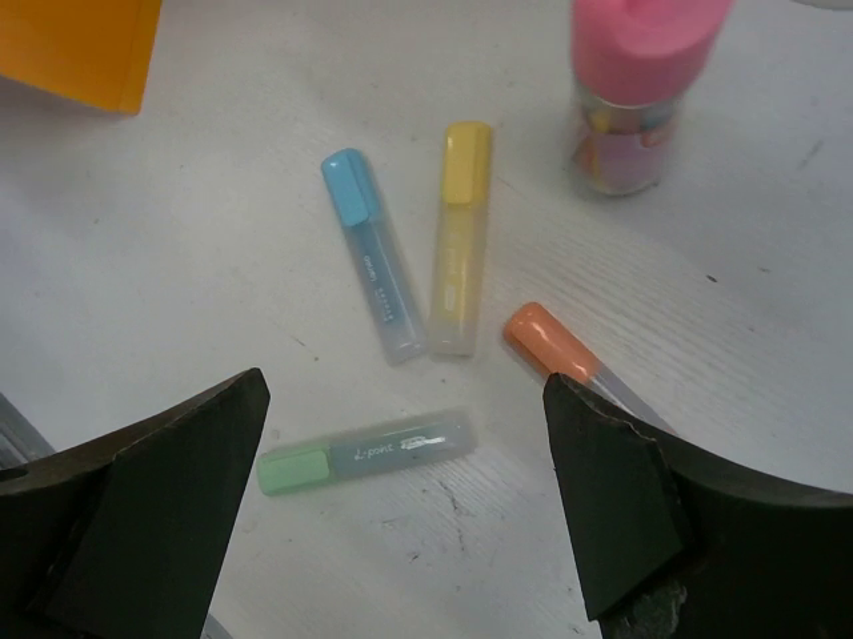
Prompt: Which side of the orange highlighter at (560, 349) would you tap to send it away from the middle of the picture, right or left?
Response: Left.

Prompt: If the image is split into two equal columns numbered 0 and 1 from the right, which holds the orange highlighter at (560, 349), column 0 or column 1?
Response: Column 0.

Prompt: If the gripper ignored the item closer to the image's bottom edge, which of the orange highlighter at (560, 349) or the blue highlighter at (373, 253) would it pick?
Response: The blue highlighter.

